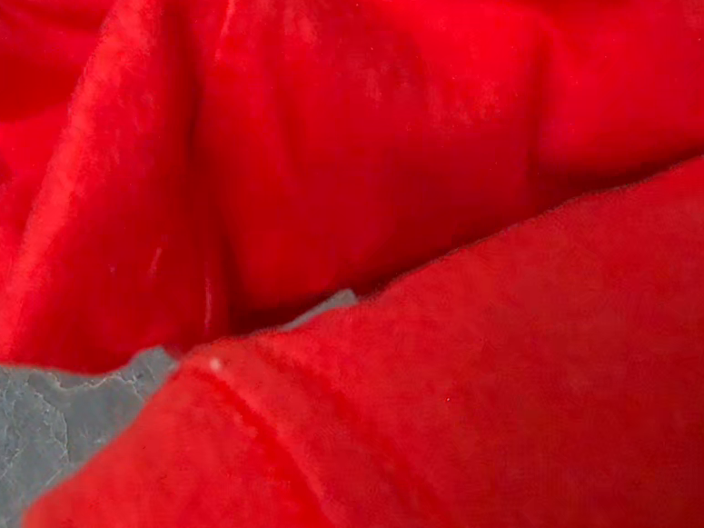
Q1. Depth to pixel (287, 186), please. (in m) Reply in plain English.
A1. Close to 0.098 meters.

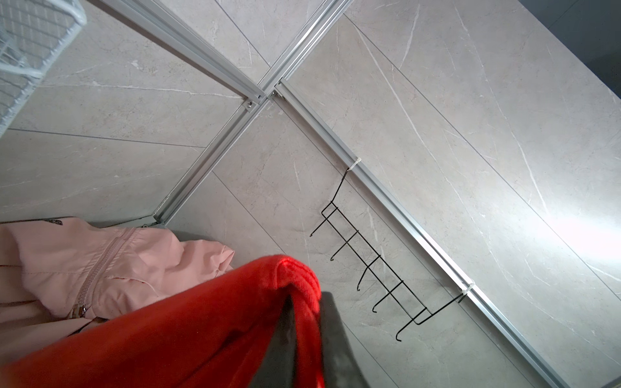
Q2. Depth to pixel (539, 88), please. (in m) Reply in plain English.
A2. Close to 0.462 meters.

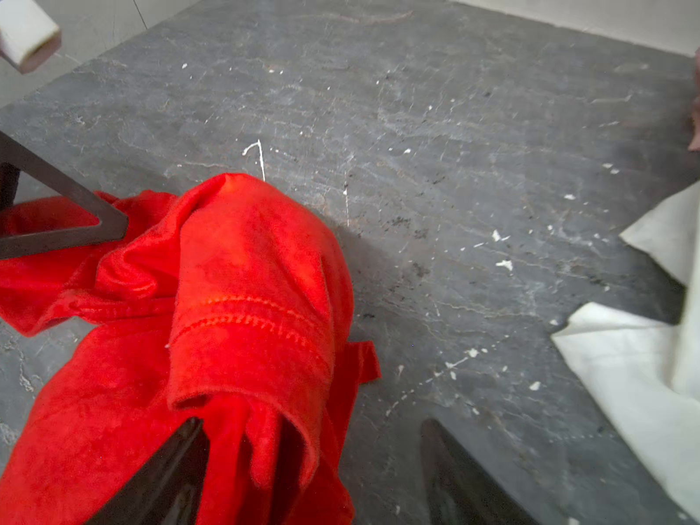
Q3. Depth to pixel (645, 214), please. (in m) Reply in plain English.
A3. Close to 0.259 meters.

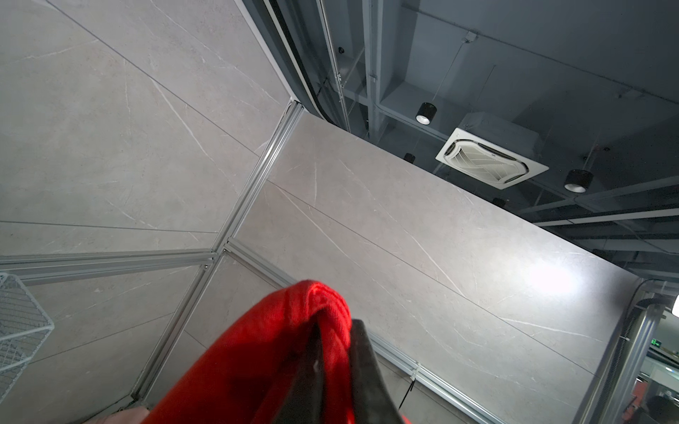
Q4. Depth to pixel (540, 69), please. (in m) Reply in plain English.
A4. Close to 2.378 meters.

